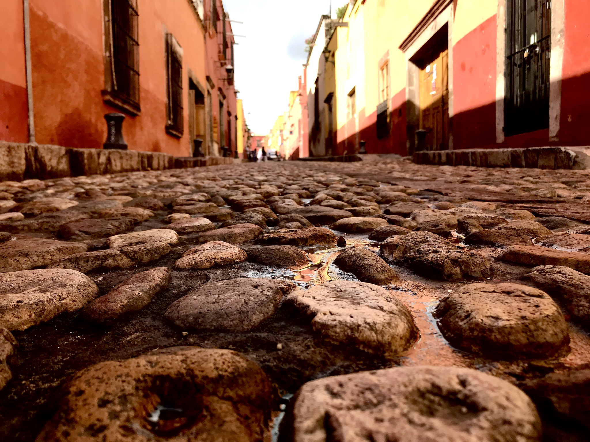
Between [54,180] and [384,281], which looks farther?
[54,180]

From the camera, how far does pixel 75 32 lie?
4512 millimetres

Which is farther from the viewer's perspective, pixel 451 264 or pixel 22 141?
pixel 22 141

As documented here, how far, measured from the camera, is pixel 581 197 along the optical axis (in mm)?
2332

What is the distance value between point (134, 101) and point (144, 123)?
656 millimetres

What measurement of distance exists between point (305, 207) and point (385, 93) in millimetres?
9824

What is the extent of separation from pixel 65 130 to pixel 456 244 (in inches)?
170

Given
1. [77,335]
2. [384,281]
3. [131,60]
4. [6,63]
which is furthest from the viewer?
[131,60]

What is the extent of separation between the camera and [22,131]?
144 inches

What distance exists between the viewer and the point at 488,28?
5.52 m

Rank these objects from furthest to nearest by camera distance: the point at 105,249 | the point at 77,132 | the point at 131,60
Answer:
the point at 131,60, the point at 77,132, the point at 105,249

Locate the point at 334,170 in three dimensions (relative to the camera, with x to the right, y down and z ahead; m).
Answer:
(0.59, -0.75, 6.16)

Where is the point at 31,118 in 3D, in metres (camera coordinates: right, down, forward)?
(-2.37, -0.92, 3.71)

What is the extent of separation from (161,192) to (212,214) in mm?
1174

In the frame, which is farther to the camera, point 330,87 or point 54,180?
point 330,87

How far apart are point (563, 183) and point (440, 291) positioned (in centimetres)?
253

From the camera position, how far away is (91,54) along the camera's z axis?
16.0ft

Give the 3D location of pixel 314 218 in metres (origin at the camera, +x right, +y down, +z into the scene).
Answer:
(0.09, -0.01, 2.00)

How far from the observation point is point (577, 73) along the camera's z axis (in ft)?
12.8

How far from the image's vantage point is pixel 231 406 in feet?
1.83

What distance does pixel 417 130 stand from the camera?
8.02 m

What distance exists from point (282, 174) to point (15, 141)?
2.93 m

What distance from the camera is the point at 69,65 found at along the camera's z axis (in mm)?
4391
